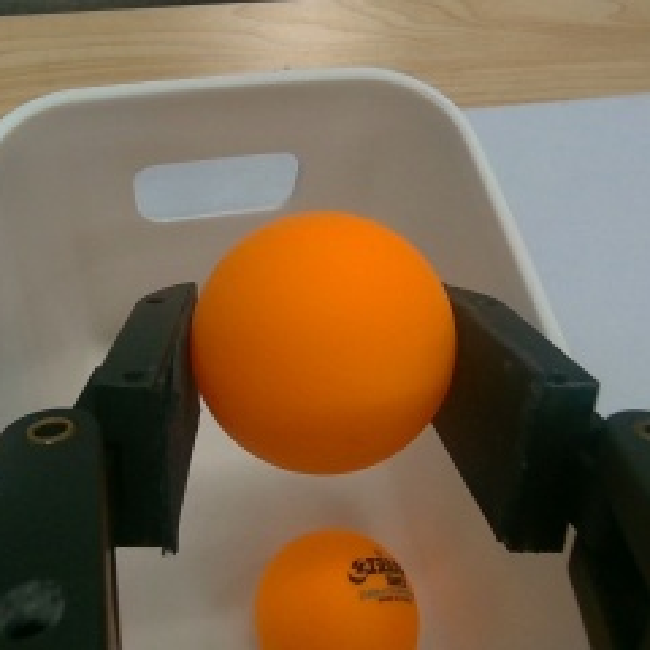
| more distant of the orange ball located at column 323, row 315 / the white plastic bin located at column 315, row 139 | white plastic bin |
